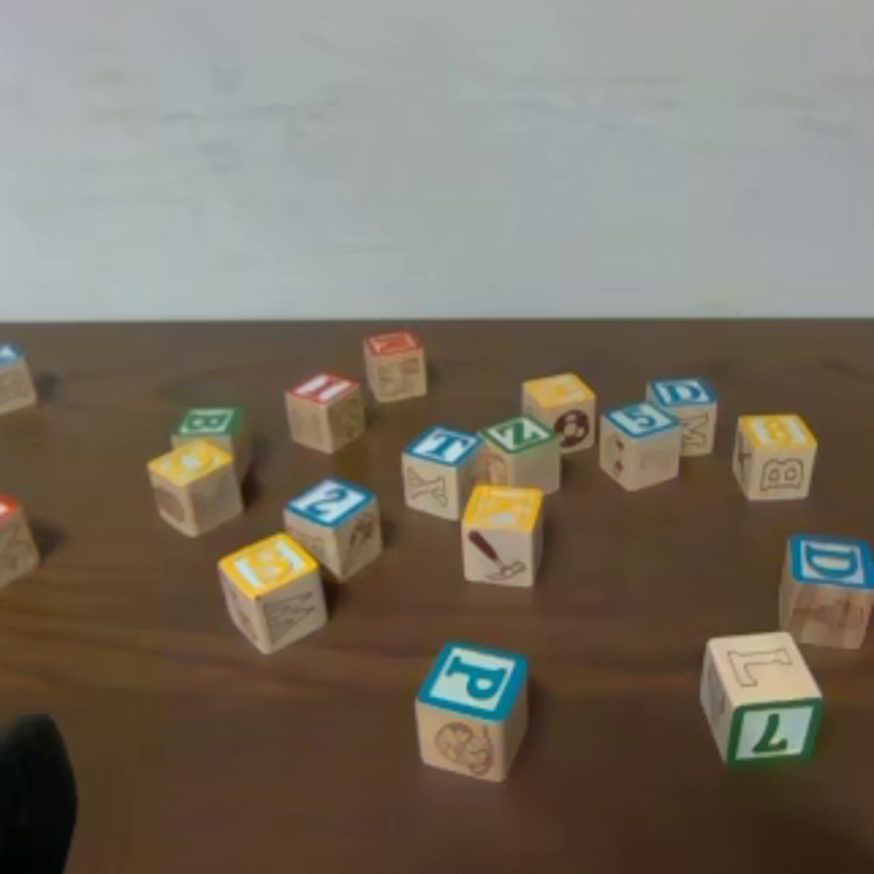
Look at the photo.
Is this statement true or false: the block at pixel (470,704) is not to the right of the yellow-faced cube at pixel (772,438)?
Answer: true
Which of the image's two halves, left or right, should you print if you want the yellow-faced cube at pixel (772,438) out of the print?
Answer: left
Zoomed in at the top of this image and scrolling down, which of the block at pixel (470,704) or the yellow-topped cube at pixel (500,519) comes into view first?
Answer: the yellow-topped cube
